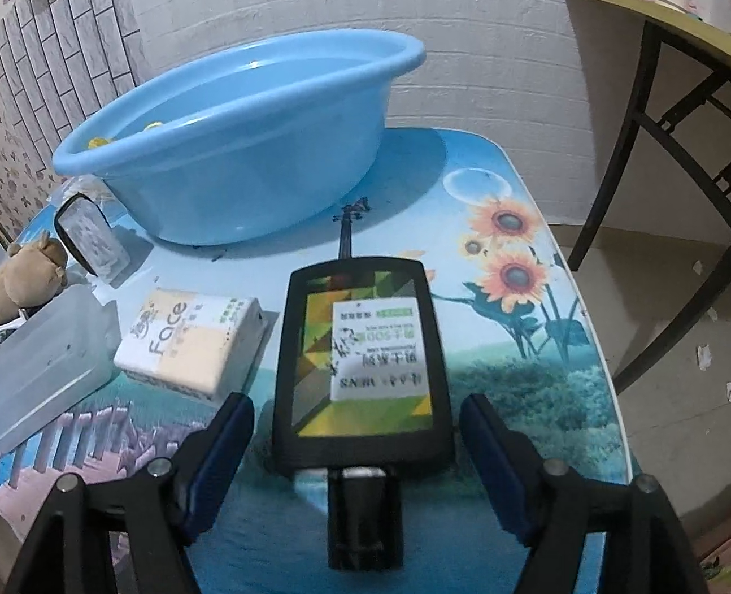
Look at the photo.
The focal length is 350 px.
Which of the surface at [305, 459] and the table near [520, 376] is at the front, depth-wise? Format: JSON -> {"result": "surface at [305, 459]"}
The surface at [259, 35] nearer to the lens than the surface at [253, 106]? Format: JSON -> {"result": false}
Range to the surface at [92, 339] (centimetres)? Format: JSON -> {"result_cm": 13.6}
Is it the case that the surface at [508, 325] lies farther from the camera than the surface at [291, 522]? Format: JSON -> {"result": true}
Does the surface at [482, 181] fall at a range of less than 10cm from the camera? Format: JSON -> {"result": false}
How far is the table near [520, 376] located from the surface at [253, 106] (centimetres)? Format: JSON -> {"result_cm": 14.8}
